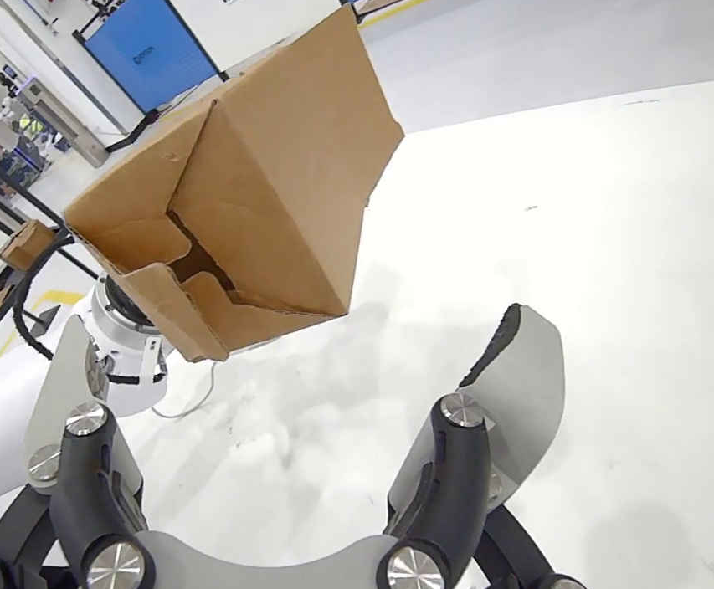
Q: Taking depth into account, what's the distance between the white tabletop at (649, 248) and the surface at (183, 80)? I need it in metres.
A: 3.853 metres
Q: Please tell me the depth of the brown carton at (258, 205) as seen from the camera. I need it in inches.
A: 4.9 inches
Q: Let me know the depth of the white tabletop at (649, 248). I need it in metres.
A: 0.321 metres
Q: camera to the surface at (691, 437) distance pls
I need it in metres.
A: 0.244 metres
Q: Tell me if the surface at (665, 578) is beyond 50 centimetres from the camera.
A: no
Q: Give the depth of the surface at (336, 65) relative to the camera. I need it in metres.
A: 0.184 metres
